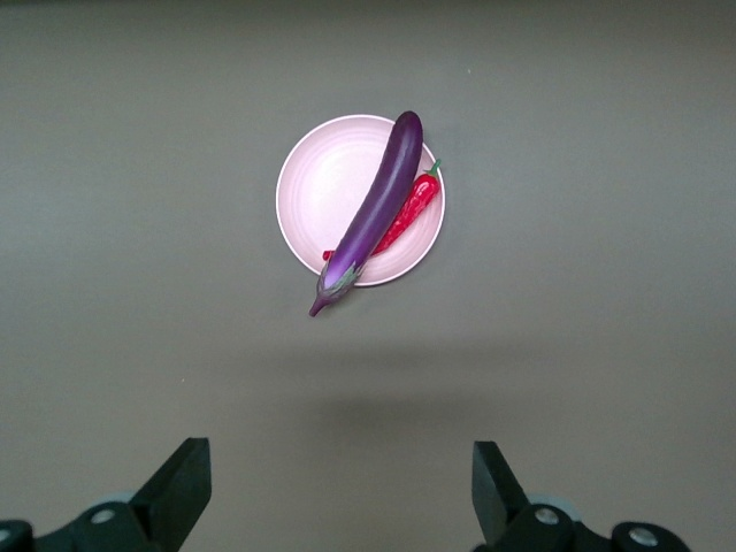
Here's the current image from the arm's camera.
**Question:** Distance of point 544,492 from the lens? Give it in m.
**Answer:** 0.55 m

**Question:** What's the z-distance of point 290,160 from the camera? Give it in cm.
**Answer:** 52 cm

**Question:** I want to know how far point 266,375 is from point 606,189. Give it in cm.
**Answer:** 47 cm

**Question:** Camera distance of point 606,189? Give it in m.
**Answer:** 0.52 m

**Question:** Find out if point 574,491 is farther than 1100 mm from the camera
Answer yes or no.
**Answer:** No

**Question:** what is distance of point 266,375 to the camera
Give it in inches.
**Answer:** 22 in

